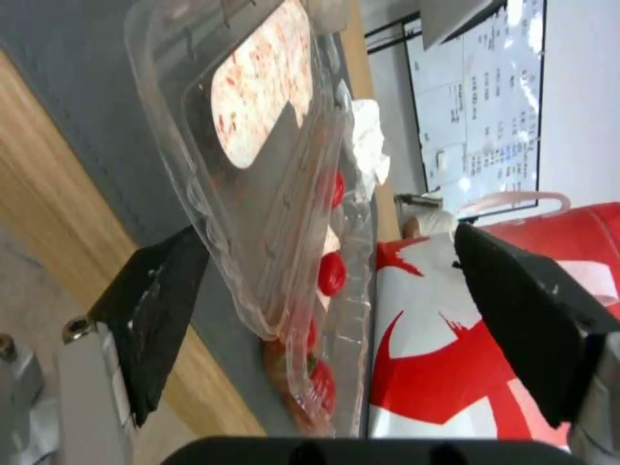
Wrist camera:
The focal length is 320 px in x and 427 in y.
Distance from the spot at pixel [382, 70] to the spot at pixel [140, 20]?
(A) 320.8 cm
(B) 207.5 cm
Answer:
(A) 320.8 cm
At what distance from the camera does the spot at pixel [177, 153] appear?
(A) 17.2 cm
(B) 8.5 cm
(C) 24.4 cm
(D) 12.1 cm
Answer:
(D) 12.1 cm
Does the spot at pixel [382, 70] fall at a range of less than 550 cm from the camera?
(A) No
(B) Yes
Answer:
(B) Yes
